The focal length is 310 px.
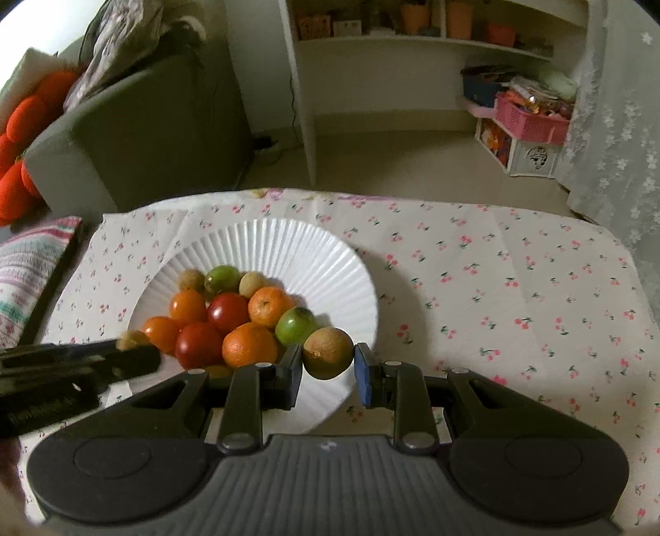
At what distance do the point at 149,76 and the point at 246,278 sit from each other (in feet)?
1.684

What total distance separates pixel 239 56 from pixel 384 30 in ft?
1.705

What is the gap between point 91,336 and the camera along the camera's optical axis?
27.4 centimetres

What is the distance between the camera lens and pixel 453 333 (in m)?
0.237

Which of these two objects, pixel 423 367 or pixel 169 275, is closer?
pixel 423 367

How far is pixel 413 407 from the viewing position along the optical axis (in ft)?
0.229

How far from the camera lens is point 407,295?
26.6 centimetres

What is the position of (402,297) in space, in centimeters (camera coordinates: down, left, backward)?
(1.5, -6.6, -26.6)

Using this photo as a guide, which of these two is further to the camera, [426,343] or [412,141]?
[412,141]

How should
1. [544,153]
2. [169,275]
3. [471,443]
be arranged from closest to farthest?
[471,443]
[169,275]
[544,153]

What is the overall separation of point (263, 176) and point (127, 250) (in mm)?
741

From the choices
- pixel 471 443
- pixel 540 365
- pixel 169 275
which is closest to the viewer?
pixel 471 443

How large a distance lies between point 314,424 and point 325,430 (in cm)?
4.0

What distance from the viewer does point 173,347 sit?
0.215m

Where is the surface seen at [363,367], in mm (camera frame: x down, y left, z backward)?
(32, -13, -108)

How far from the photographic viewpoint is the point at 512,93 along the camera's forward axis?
0.735m

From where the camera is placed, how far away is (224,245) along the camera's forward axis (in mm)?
277

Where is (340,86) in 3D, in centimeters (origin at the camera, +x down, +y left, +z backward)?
(-75.4, -4.6, -101.7)

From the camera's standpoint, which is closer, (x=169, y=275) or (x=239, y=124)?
(x=169, y=275)

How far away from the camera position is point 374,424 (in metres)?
0.200

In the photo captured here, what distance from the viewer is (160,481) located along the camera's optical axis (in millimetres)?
40

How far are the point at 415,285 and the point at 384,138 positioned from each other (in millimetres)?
1031

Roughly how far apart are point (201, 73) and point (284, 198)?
54.5 centimetres
